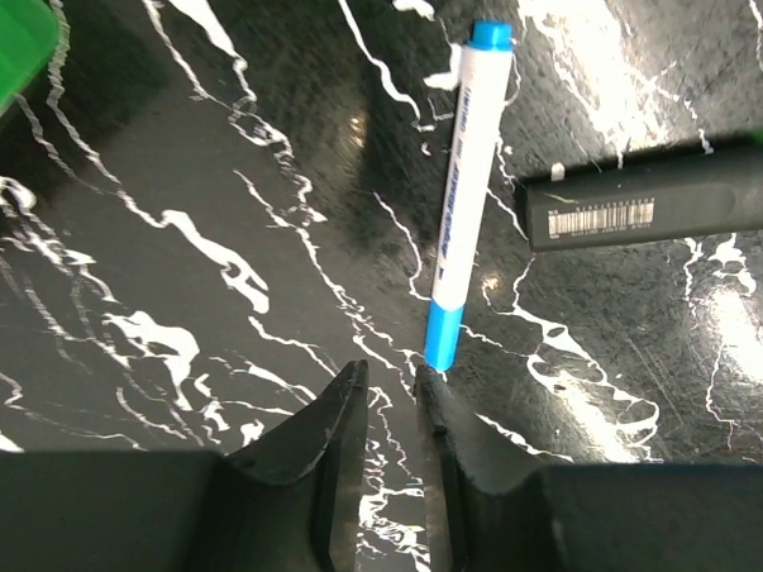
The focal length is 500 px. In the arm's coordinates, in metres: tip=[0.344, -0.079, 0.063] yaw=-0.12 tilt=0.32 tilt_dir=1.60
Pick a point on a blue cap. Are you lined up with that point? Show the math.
Blue cap: at (491, 34)
Going straight down, the gripper lands at: (400, 290)
Gap right in the image ~ 0.024 m
Gap up in the image ~ 0.088 m
Image right, in the arm's axes = (cos(yaw), sin(yaw)) = (cos(-0.12), sin(-0.12)) = (0.993, -0.120)
Image up, in the arm's axes = (-sin(yaw), cos(yaw)) = (0.120, 0.993)
Move = gap right * image right + gap up * image up = 0.024 * (0.993, -0.120) + 0.088 * (0.120, 0.993) = (0.034, 0.085) m
Target = tip + move = (0.344, -0.079) + (0.034, 0.085) = (0.378, 0.006) m
Length of the move = sqrt(0.034**2 + 0.085**2) = 0.092 m
Lined up (within 0.02 m)? 0.092 >= 0.02, so no
